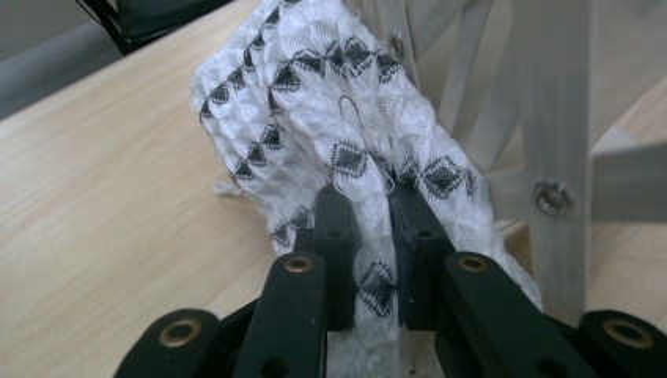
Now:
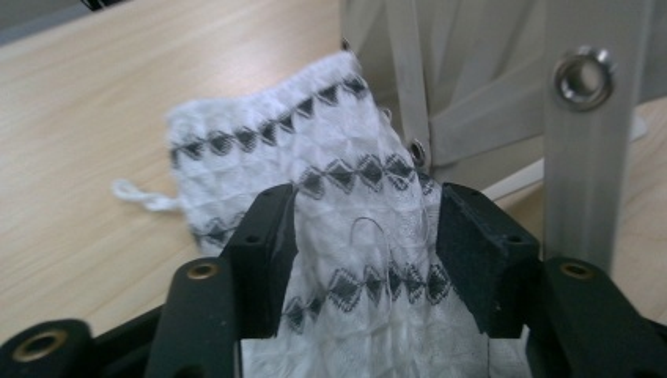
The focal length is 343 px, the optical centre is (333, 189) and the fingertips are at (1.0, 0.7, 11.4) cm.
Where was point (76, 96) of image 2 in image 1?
[118, 144]
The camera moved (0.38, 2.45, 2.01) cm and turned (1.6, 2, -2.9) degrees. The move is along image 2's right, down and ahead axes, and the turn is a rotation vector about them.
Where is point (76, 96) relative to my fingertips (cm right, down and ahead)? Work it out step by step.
Same point in image 1: (118, 144)
Lens distortion: small
Without the rotation = (118, 144) rotated by (-1.6, -2, 2.9) degrees = (104, 141)
Parallax in y = 141 - 96 = 45 px
Pixels from centre = 141 - 189 = -48 px
Depth = (focal length * move down - pixels from centre * move ahead) / parallax = (343 * 2.45 - (-48) * 2.01) / 45 = (840.35 - (-96.48)) / 45 = 936.83 / 45 = 20.8 cm
Right of the camera ~ -15.8 cm
Down from the camera ~ -5.7 cm
Offset = (right, down, depth) - fingertips = (-15.8, -5.7, 20.8) - (1.0, 0.7, 11.4) = (-16.8, -6.4, 9.4) cm
If I closed now, would that point be between the fingertips? no
